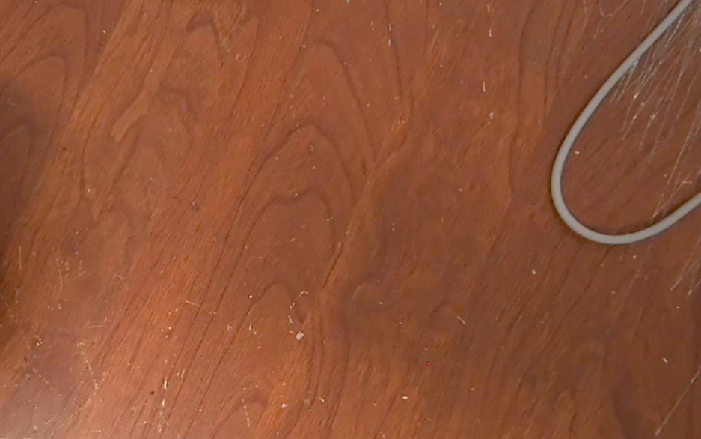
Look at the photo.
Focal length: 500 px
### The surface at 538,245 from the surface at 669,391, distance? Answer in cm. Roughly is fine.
approximately 8 cm

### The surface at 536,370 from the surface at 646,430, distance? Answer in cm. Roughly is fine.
approximately 5 cm

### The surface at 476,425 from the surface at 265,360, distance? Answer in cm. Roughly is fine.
approximately 10 cm

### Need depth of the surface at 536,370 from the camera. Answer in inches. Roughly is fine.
approximately 10 in

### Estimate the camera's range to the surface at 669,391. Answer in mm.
approximately 262 mm

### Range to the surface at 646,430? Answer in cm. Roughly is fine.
approximately 26 cm

